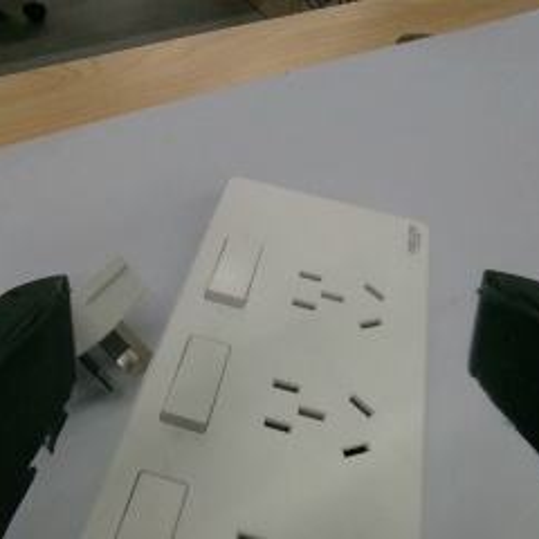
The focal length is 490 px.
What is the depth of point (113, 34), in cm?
148.3
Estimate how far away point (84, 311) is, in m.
0.14
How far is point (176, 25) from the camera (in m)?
1.54
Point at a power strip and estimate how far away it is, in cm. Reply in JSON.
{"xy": [270, 452], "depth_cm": 13.7}
